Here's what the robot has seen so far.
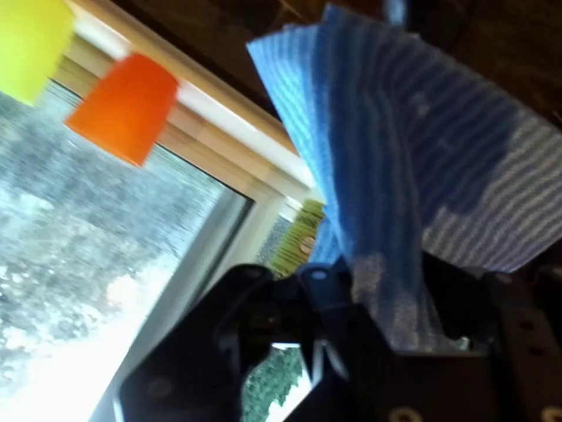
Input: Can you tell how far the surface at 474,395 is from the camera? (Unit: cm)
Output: roughly 8.3 centimetres
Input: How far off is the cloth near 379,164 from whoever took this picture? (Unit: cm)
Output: roughly 13.7 centimetres
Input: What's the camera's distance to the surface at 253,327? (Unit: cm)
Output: roughly 11.5 centimetres
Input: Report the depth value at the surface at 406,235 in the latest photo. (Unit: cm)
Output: roughly 13.3 centimetres
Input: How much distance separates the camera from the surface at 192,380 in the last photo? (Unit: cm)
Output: roughly 8.6 centimetres
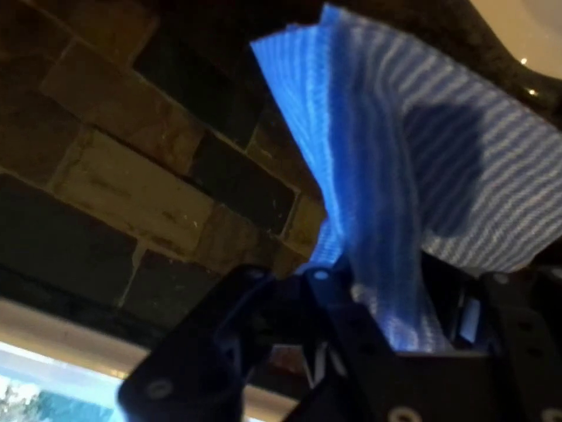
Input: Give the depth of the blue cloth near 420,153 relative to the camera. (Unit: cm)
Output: roughly 15.1 centimetres
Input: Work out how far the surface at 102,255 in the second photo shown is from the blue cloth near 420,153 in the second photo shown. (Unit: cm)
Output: roughly 20.3 centimetres
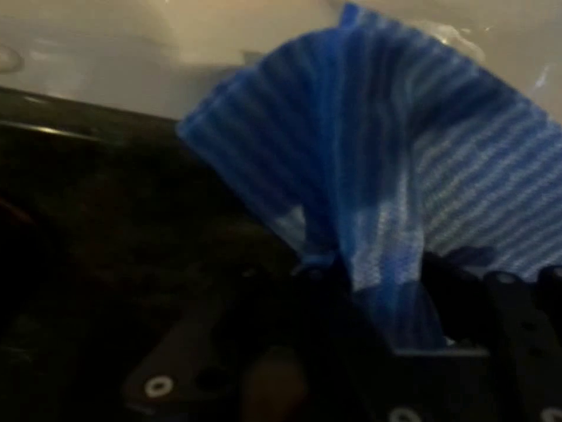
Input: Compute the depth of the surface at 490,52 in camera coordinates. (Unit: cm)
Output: roughly 18.5 centimetres
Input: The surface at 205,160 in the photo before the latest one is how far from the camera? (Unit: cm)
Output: roughly 31.9 centimetres
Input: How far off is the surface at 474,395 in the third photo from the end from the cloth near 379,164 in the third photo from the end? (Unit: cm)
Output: roughly 7.4 centimetres
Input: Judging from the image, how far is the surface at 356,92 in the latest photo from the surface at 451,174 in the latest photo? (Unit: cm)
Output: roughly 4.9 centimetres
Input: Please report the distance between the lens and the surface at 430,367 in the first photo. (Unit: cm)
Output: roughly 9.0 centimetres
